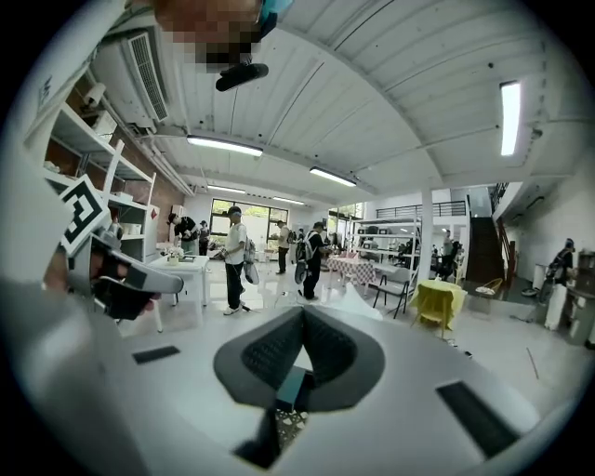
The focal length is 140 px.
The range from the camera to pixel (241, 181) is 3.8m.
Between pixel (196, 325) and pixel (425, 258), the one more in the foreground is pixel (196, 325).
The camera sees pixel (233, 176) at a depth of 3.7m.
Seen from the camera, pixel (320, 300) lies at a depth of 2.6m.
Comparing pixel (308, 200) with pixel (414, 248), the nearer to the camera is pixel (414, 248).
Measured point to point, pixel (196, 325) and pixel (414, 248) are 3.9m apart.
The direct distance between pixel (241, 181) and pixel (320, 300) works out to 3.8m.
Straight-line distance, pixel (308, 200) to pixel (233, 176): 2.6m.
